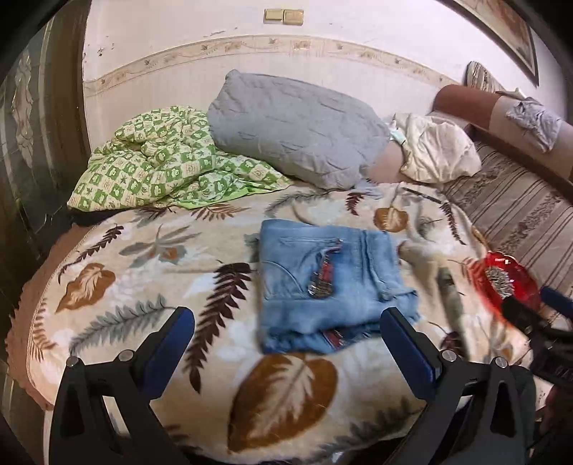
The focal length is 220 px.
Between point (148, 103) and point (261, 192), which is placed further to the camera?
point (148, 103)

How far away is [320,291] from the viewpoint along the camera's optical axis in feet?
0.838

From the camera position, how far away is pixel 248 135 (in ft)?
1.900

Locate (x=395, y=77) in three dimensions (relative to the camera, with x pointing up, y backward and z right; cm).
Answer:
(82.1, -73.3, 53.5)

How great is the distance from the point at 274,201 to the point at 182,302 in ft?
1.185

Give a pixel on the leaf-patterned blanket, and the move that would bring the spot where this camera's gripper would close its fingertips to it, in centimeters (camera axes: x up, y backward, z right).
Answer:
(150, 271), offset (-1.1, -20.9, -24.0)

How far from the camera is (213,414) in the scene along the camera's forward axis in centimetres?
18.5

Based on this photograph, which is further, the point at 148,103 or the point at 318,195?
the point at 148,103

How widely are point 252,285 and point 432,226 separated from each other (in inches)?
19.76

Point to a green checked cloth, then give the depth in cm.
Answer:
(161, 161), 51.3 cm

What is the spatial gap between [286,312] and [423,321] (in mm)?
223

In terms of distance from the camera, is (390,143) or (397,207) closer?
(397,207)

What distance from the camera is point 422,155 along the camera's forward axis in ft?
2.223

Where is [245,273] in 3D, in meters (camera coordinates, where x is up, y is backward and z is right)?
(-0.045, -0.360, -0.065)

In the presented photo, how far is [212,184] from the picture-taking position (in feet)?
1.780

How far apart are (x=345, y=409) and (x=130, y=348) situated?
288mm

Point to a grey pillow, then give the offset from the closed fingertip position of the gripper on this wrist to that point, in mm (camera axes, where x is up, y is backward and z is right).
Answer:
(294, 125), offset (388, -445, 26)

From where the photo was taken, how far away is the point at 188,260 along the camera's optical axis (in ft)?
1.222

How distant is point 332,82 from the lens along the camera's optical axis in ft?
2.525

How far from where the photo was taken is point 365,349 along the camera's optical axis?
0.255m
